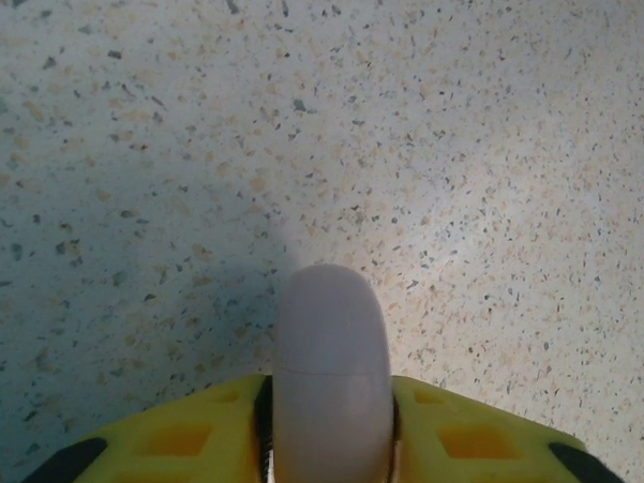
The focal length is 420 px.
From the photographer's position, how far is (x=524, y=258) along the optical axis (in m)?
0.17

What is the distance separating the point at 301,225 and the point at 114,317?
0.176 ft

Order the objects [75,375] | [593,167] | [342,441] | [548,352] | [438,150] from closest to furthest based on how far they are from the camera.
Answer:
[342,441] → [75,375] → [438,150] → [548,352] → [593,167]

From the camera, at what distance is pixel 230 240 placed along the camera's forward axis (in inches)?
4.32

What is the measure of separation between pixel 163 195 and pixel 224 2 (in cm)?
5.5

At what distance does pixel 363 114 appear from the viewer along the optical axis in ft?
0.44

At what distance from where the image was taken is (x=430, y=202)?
14.6 centimetres

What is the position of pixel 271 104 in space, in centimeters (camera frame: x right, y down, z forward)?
(-1.4, -3.8, 11.7)

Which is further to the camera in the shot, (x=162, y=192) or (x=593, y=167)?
(x=593, y=167)

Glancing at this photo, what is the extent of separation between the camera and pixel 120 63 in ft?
0.32

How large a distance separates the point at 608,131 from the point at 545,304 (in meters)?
0.10

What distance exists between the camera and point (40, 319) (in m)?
0.09

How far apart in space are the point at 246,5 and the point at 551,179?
0.475 ft

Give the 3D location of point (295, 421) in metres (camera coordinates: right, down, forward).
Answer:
(-0.004, 0.028, 0.064)

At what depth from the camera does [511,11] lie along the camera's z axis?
173 mm

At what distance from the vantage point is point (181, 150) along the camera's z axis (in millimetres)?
104

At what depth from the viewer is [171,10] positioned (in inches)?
4.10

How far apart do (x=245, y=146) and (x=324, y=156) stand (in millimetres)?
25

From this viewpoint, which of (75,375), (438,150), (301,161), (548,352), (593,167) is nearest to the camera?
(75,375)

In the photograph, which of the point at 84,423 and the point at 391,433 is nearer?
the point at 391,433

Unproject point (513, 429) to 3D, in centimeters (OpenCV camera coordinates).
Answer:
(3.0, 2.9, 6.4)

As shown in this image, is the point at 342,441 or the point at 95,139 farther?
the point at 95,139

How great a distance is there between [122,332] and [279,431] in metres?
0.05
